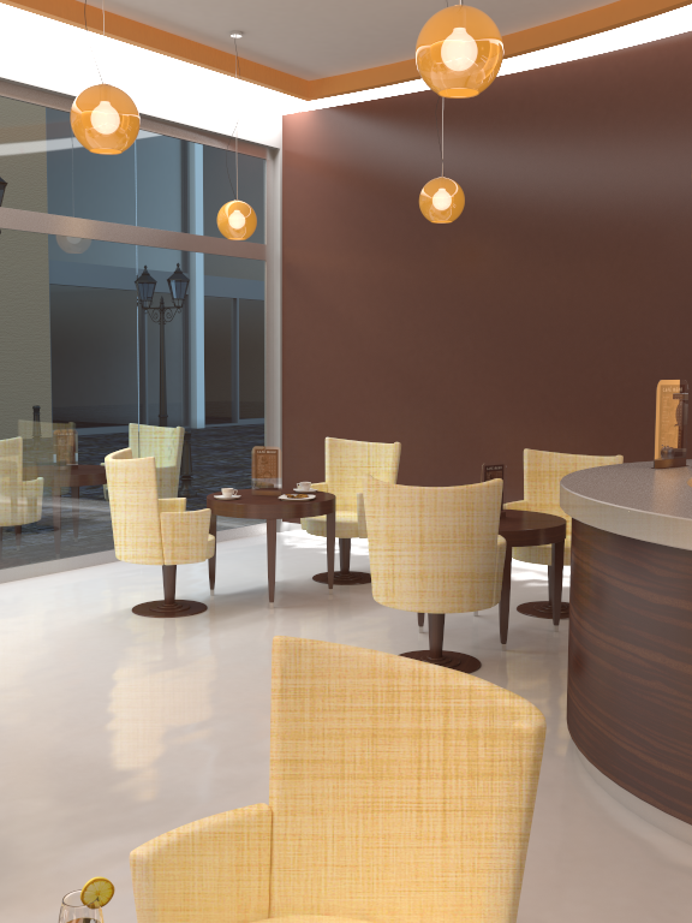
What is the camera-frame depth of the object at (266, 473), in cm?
723.9
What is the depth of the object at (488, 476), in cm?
622.8
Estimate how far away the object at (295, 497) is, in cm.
706.6
